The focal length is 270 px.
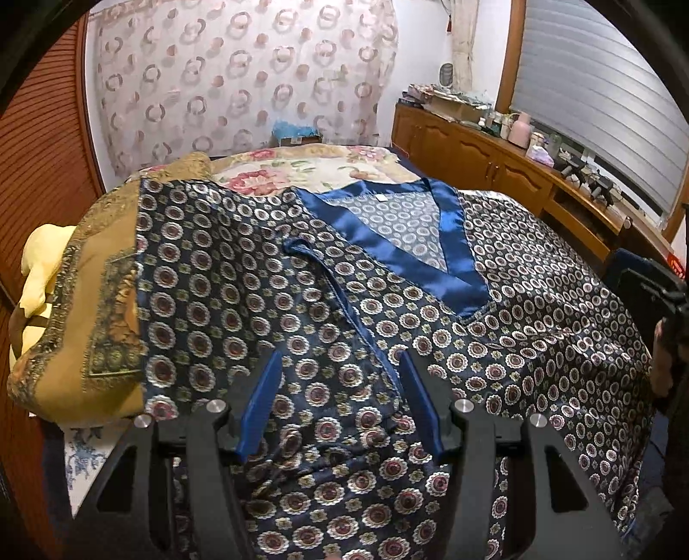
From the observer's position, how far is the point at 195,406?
10.4cm

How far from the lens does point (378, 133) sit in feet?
6.526

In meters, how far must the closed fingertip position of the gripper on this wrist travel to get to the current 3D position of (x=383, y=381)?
0.048

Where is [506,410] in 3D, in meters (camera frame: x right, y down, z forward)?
(0.113, 0.085, 0.143)

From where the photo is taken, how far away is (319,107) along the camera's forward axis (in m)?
1.667

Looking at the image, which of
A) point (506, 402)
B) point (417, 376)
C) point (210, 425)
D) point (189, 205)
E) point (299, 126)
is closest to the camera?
point (210, 425)

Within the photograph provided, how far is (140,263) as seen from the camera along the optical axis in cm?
12.2

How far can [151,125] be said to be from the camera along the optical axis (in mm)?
1249

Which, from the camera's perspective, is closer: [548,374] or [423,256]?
[548,374]

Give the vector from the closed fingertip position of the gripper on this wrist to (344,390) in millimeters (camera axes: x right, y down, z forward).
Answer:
(2, 29, 26)

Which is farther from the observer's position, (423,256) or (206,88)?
(206,88)

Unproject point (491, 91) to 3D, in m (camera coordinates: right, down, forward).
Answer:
(1.112, -1.457, 1.345)

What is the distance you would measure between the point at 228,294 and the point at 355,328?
0.092 metres

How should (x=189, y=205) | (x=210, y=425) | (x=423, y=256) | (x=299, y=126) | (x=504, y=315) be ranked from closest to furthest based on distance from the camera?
(x=210, y=425) < (x=189, y=205) < (x=504, y=315) < (x=423, y=256) < (x=299, y=126)

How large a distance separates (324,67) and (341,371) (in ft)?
6.905

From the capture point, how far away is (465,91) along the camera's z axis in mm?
1488

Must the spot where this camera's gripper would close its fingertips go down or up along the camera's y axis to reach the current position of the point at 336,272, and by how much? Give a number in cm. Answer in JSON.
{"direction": "up", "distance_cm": 4.7}

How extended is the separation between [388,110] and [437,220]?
212.2 centimetres

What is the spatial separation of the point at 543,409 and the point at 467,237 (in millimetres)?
215

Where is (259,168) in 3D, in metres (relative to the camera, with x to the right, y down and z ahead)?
(-0.377, -0.535, 1.073)

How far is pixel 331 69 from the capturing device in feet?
4.827

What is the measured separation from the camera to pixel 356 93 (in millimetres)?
1659

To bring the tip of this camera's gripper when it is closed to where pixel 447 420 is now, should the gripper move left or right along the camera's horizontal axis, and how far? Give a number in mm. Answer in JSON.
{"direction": "right", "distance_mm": 32}

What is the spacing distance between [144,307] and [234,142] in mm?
1990

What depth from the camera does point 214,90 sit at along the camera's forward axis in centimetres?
129.8

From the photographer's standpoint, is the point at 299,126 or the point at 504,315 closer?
the point at 504,315

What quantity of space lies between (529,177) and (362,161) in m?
0.885
